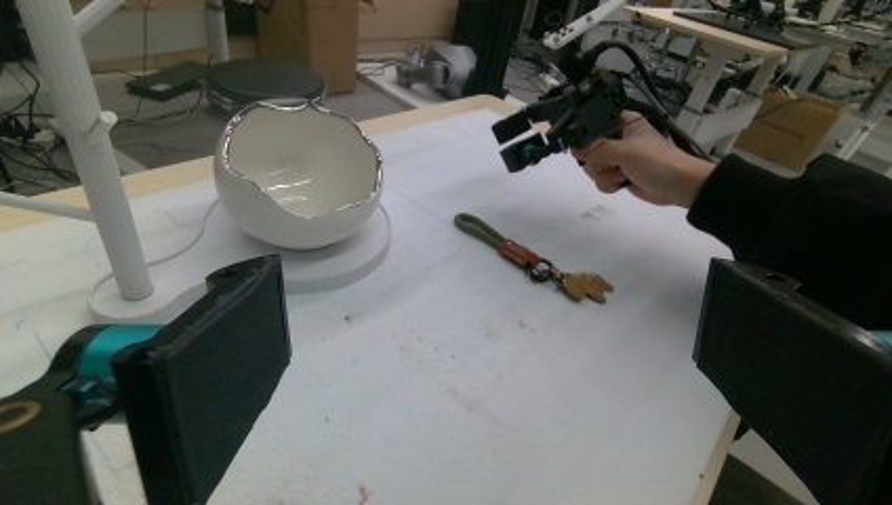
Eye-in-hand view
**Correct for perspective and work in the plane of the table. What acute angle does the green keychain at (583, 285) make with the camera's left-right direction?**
~32°

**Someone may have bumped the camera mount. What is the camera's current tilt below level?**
~38°

